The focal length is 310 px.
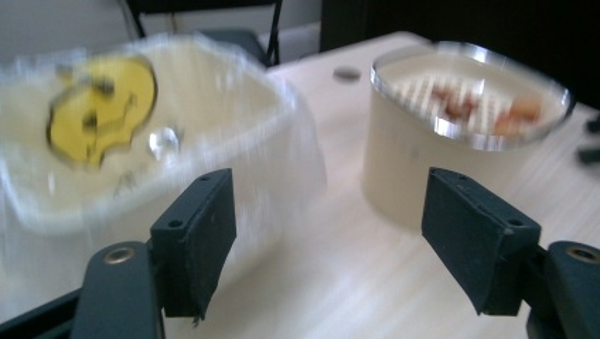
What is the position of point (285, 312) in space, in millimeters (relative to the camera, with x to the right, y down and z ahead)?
(-11, 116, 245)

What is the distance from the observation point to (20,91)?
212 millimetres

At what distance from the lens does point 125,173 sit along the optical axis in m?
0.277

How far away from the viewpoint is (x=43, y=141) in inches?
9.08

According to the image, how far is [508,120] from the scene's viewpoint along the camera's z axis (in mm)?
265

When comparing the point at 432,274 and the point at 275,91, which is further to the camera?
the point at 432,274

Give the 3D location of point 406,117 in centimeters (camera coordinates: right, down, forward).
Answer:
(8.7, -4.1, 24.5)

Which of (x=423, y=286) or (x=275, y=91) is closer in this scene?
(x=275, y=91)

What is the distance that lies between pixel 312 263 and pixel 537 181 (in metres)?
0.298

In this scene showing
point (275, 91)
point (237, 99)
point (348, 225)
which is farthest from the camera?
point (348, 225)

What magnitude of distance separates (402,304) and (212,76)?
0.835 feet

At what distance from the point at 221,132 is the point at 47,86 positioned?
0.133 m

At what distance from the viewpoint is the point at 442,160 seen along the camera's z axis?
0.808ft

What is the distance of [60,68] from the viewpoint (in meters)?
0.224

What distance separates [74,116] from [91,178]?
56 mm

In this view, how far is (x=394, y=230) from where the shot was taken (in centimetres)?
30.6

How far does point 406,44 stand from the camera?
0.658 m
